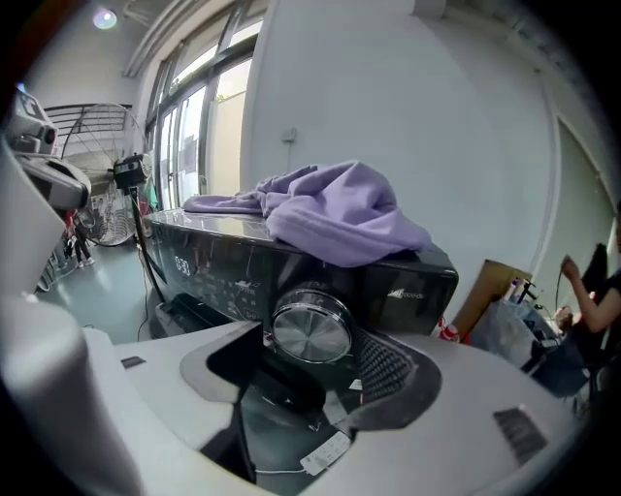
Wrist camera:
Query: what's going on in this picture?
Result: a gripper's wide-angle camera is right up by a dark appliance with a round silver knob and some purple fabric draped on top, in a room with tall windows and a person off to the right.
Query: From this vantage point, how far off is the dial at (x=310, y=329)?
Result: About 0.079 metres.
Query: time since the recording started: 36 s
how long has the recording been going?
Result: it's been going for 36 seconds.
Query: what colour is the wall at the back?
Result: the back wall is white.
